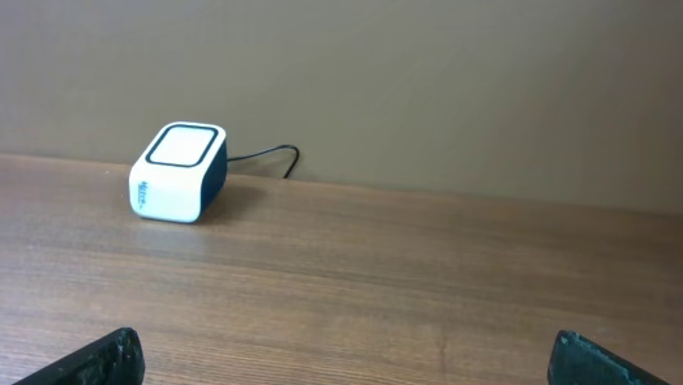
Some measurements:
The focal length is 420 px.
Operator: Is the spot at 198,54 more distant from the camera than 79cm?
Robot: no
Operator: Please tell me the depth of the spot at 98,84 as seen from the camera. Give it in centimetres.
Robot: about 63cm
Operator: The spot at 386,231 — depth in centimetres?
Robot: about 53cm
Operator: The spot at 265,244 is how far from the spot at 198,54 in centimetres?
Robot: about 30cm
